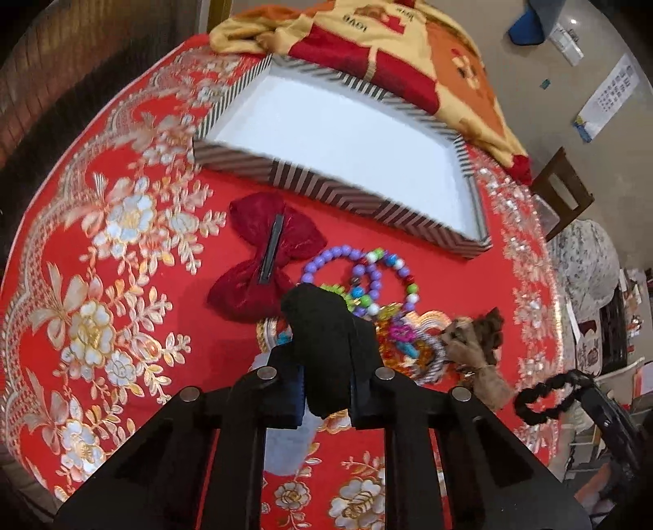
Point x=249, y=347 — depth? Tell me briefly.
That's 6.6in.
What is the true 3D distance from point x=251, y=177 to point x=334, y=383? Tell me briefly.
The distance is about 7.5in.
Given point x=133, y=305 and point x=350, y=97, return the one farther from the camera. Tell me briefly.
Looks like point x=350, y=97.
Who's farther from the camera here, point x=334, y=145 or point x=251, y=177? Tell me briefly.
Point x=334, y=145, it's more distant.
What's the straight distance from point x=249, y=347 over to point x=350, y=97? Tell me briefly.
About 14.3in, straight-line.
